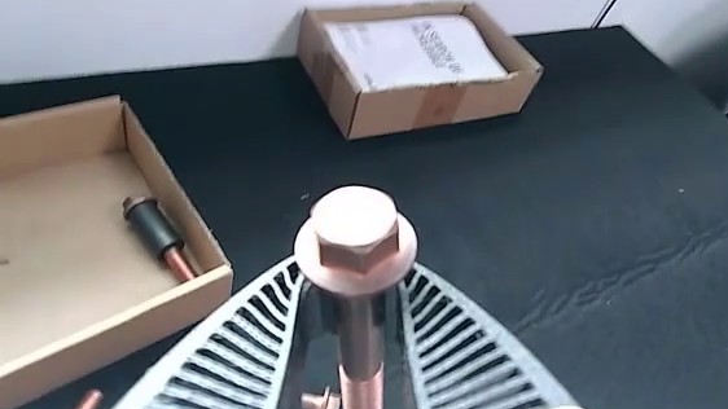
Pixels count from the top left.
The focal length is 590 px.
Measure the straight-line distance from the cardboard box at column 364, row 114 to the copper hex-head bolt at column 355, row 247. Roughly 353 mm in a straight line.
The length of the cardboard box at column 364, row 114 is what? That's around 212 mm.
Work out how far the cardboard box at column 364, row 114 is from the camera's viewpoint. 456 mm from the camera.
